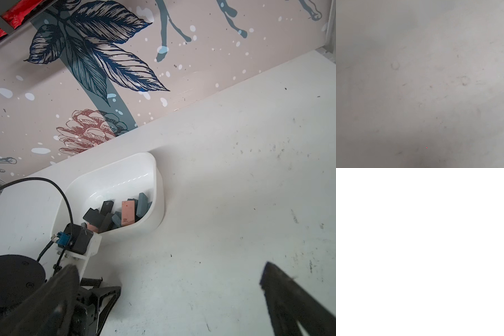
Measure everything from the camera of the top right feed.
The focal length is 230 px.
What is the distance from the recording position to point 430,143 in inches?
3.76

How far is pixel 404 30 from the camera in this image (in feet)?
0.33

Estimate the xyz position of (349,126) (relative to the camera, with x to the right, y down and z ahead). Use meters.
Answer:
(-0.030, 0.018, 0.102)

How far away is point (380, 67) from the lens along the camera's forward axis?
101 millimetres

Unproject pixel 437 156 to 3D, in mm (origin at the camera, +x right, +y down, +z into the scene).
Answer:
(7, 28, 95)

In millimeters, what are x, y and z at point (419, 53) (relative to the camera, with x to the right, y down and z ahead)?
(0, -12, 98)

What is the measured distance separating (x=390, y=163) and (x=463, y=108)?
0.04 metres

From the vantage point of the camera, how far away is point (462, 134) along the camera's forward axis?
0.09 m

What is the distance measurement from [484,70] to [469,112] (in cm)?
1.7

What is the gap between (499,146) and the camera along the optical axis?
91 millimetres

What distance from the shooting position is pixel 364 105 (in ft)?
0.33

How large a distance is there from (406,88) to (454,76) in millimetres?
21

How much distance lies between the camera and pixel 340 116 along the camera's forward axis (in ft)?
0.34

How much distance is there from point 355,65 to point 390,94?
0.065 feet

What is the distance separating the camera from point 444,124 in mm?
95

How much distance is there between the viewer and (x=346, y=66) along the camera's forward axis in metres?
0.10
